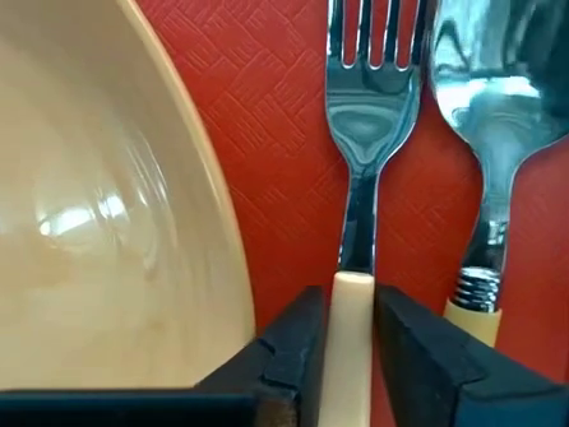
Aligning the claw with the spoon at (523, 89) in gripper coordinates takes 1.5 inches to the right and 2.1 inches up.
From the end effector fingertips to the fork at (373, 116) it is 1.9 inches.
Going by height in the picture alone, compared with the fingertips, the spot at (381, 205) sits higher.
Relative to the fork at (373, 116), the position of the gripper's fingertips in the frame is lower.
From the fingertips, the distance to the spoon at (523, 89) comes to 2.6 inches.
